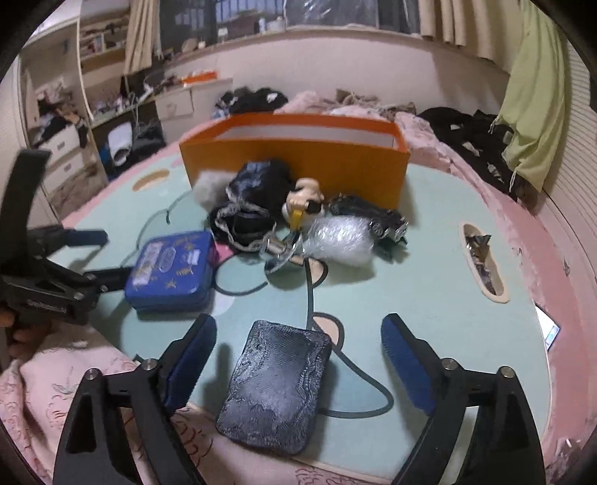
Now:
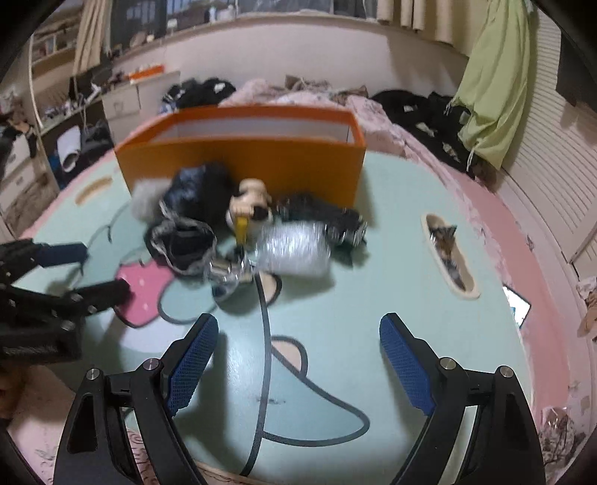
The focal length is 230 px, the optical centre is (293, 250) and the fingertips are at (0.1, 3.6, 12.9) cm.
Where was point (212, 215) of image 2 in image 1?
[273, 204]
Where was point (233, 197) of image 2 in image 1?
[290, 191]
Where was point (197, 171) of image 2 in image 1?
[262, 165]
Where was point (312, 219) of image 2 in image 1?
[359, 215]
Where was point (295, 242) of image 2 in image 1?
[343, 231]
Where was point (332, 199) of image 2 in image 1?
[378, 201]
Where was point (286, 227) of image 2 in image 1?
[336, 218]
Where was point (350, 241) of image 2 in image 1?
[392, 237]
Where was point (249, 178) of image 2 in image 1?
[305, 177]
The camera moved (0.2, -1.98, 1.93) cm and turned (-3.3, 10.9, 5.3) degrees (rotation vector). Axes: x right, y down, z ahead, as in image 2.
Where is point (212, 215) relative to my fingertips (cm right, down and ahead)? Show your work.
Same point in image 1: (273, 204)
Lens distortion: small
With the camera's turn undone = (273, 204) rotated by (3.3, -10.9, -5.3) degrees = (222, 192)
Parallax in y = 192 - 215 = -23 px
Pixels from centre = 192 - 250 = -58 px
Depth = (focal length · move down - pixels from centre · move ahead) / parallax = (230 · (-1.98) - (-58) · 1.93) / (-23) = (-455.4 - (-111.94)) / (-23) = -343.46 / (-23) = 14.9 cm
Right of the camera ≈ -5.5 cm
Down from the camera ≈ -2.4 cm
From the fingertips = (right, down, depth) - fingertips = (-5.5, -2.4, 14.9) - (0.1, 3.6, 12.9) = (-5.6, -6.0, 2.0) cm
Between the fingers? no
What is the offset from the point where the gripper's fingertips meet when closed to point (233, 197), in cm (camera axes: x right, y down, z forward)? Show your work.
Same point in image 1: (290, 191)
Lens distortion: small
With the camera's turn undone = (290, 191) rotated by (3.3, -10.9, -5.3) degrees = (239, 178)
Parallax in y = 178 - 197 = -19 px
Pixels from centre = 178 - 250 = -72 px
Depth = (focal length · move down - pixels from centre · move ahead) / parallax = (230 · (-1.98) - (-72) · 1.93) / (-19) = (-455.4 - (-138.96)) / (-19) = -316.44 / (-19) = 16.7 cm
Right of the camera ≈ -4.6 cm
Down from the camera ≈ -4.1 cm
From the fingertips = (right, down, depth) - fingertips = (-4.6, -4.1, 16.7) - (0.1, 3.6, 12.9) = (-4.7, -7.7, 3.8) cm
Between the fingers? no
